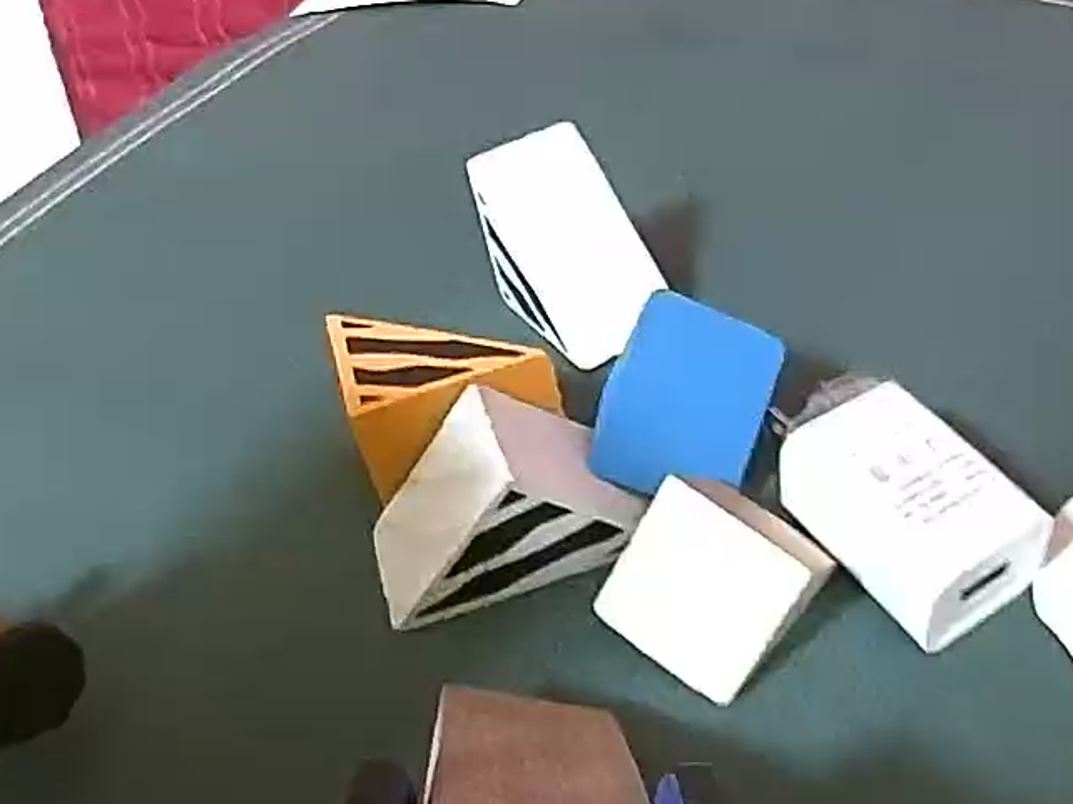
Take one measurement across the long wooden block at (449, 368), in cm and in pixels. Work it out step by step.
Real span ≈ 3.5 cm
Edge pixels: (346, 413), (510, 342)
Apparent span = √((510 - 346)² + (413 - 342)²) = 179 px
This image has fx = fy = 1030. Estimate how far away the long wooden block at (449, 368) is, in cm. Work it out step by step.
Depth = focal length · real span / apparent span = 1030 · 3.5 / 179 = 20.1 cm
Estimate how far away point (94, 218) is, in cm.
37.2
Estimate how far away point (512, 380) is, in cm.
19.8
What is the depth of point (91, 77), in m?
0.809
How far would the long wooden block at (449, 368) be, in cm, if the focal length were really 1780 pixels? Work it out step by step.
Depth = focal length · real span / apparent span = 1780 · 3.5 / 179 = 34.8 cm
